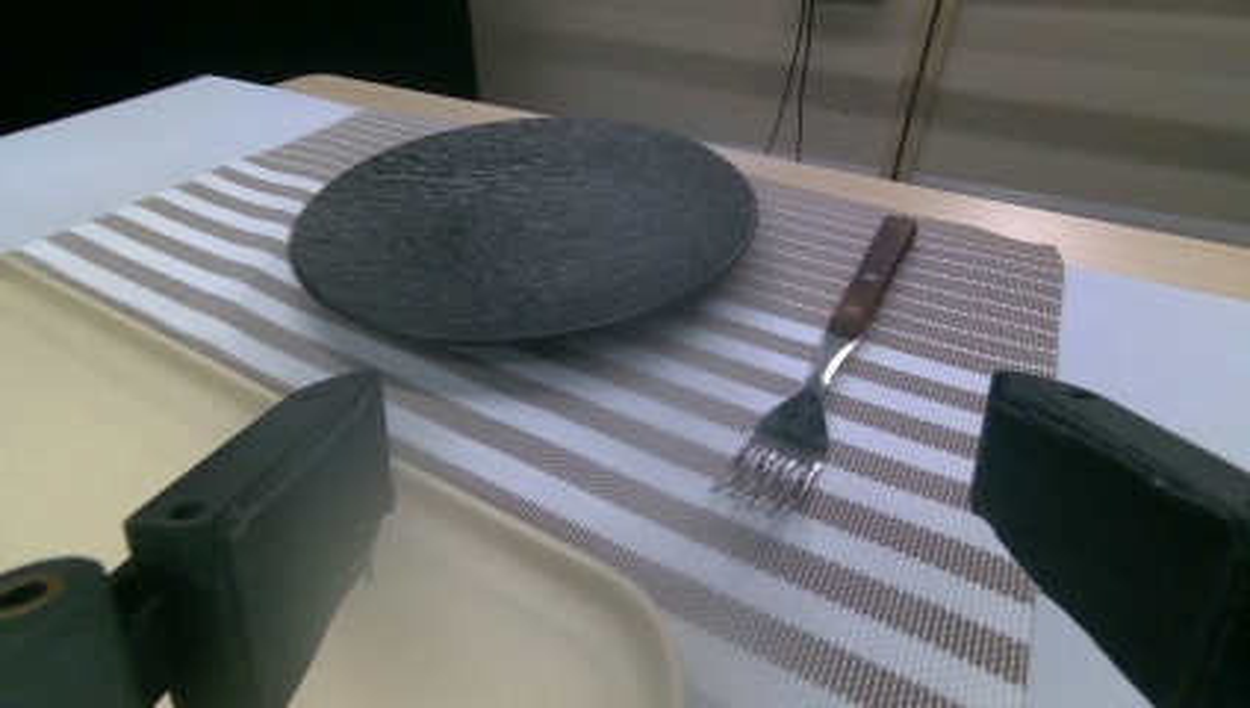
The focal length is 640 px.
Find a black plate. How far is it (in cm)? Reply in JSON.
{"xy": [517, 228], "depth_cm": 30.5}
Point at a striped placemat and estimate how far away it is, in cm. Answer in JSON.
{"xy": [853, 600], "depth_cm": 16.3}
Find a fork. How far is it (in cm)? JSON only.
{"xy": [779, 461], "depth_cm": 19.9}
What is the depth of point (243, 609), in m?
0.060
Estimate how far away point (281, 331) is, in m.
0.258
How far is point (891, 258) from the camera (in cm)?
27.5
